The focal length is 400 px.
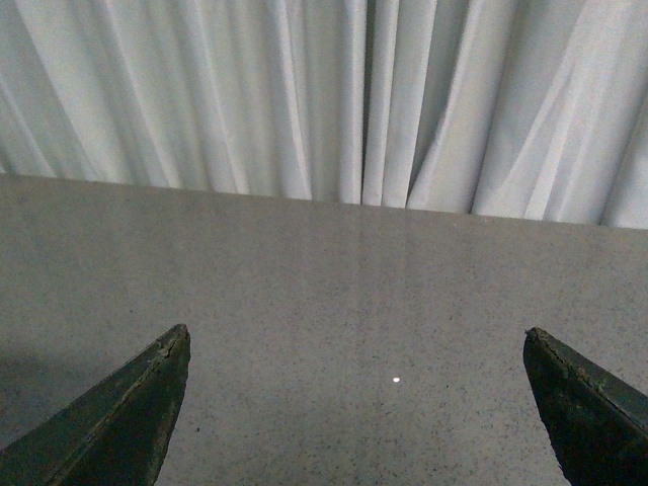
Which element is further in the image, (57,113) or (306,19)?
(57,113)

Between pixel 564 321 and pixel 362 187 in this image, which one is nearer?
pixel 564 321

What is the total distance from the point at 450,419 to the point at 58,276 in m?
0.502

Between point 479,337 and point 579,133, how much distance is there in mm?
322

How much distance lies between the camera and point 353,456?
30.8cm

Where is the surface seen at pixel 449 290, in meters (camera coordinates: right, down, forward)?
(0.148, 0.050, 0.477)

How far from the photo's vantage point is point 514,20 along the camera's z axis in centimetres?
48.2

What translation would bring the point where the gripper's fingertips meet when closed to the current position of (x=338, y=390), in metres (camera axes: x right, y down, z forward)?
(0.005, 0.105, 0.260)

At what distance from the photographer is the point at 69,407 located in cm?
6.9

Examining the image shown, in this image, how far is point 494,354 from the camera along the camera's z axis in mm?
390

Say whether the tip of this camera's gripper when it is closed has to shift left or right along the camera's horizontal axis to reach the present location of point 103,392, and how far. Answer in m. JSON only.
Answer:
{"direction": "left", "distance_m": 0.048}

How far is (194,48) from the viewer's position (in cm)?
59.1

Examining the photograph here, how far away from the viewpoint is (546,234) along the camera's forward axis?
0.575 meters

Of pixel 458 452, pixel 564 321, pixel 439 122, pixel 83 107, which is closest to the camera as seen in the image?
pixel 458 452

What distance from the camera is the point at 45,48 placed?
649mm

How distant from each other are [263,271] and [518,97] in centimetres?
39.5

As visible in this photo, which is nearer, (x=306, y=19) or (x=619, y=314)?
(x=619, y=314)

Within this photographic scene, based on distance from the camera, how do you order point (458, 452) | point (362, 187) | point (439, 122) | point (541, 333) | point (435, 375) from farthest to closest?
point (362, 187) > point (439, 122) > point (435, 375) > point (458, 452) > point (541, 333)

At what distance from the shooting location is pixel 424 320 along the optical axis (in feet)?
1.426

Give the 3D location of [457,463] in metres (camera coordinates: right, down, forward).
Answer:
(0.100, 0.162, 0.301)

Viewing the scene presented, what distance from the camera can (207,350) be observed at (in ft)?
1.333

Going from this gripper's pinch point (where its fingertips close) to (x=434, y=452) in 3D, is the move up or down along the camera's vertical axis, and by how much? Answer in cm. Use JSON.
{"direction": "down", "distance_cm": 13.5}

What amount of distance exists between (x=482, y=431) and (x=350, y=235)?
328mm

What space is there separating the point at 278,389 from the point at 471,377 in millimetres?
176

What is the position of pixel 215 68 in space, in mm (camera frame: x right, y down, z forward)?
(-166, -273, 610)

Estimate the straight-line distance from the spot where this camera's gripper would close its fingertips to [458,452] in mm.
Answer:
266

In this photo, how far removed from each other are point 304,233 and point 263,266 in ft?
0.324
